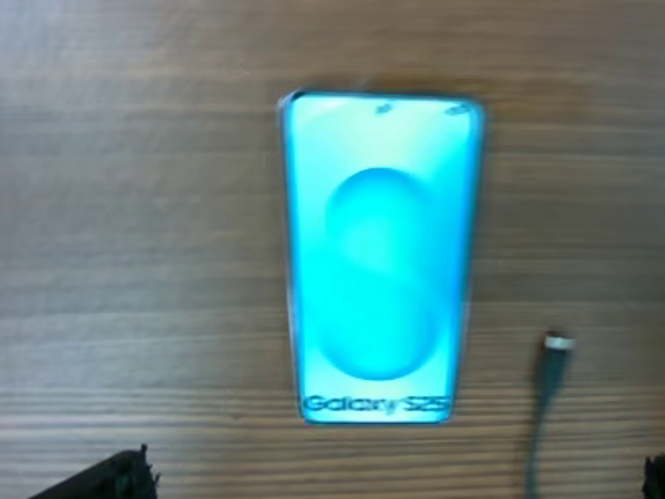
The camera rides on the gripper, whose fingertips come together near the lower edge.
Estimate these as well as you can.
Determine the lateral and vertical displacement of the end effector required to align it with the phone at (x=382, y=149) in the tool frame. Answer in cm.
left 0.9 centimeters / up 3.6 centimeters
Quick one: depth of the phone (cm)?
about 18.7 centimeters
